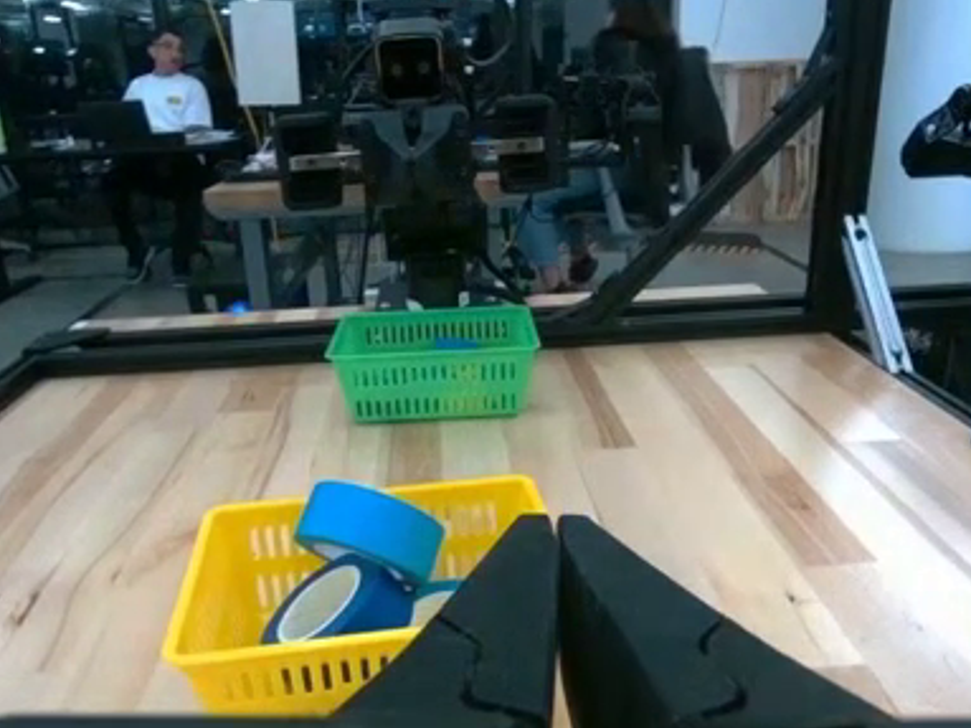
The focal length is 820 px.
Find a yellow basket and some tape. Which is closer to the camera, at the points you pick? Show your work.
Yellow basket: pixel (292, 678), depth ≈ 29.0 cm
Tape: pixel (361, 523), depth ≈ 32.9 cm
Compare the depths: 29.0 < 32.9
Closer to the camera: yellow basket
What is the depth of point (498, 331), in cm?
68.0
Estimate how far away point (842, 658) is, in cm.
35.3
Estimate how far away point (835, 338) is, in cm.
74.2
